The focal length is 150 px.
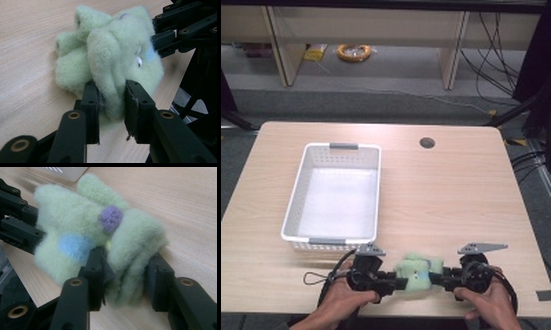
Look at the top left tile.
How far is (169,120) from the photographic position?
0.208ft

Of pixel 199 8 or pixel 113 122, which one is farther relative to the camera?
pixel 199 8

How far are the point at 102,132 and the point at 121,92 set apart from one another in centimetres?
4.3

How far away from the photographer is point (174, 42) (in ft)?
0.463

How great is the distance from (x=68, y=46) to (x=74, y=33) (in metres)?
0.011

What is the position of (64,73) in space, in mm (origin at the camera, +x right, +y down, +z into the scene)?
(-30, -6, 98)

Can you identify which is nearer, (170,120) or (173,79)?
(170,120)

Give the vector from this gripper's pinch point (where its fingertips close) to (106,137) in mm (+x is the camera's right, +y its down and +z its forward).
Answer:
(-5, 37, 3)

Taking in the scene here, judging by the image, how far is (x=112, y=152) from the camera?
0.115m

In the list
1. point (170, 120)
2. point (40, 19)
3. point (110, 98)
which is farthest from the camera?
point (40, 19)

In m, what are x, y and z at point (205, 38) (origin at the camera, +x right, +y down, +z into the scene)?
(0.081, -0.036, 0.127)

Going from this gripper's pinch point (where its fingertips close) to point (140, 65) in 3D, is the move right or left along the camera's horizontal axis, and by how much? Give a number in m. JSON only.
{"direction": "right", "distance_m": 0.020}

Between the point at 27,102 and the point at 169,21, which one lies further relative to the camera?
the point at 169,21

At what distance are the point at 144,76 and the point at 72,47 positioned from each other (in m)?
0.056

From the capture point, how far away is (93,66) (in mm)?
84

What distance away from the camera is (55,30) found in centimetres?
13.3

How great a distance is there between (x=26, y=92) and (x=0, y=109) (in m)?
0.018

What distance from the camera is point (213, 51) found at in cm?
13.0

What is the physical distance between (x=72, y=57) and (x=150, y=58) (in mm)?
60

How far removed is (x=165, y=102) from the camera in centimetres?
17.8

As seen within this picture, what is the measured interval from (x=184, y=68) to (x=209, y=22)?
12.1cm

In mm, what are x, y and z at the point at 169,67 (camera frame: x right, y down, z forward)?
(86, -20, 214)

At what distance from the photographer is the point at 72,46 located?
0.103 m

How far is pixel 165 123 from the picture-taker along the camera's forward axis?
2.43 inches

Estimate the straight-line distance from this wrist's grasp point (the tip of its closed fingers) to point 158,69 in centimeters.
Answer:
4.2

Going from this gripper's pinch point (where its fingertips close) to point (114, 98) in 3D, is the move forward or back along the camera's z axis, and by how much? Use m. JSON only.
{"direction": "back", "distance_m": 0.024}

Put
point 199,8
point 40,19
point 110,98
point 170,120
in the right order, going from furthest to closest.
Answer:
point 199,8
point 40,19
point 110,98
point 170,120
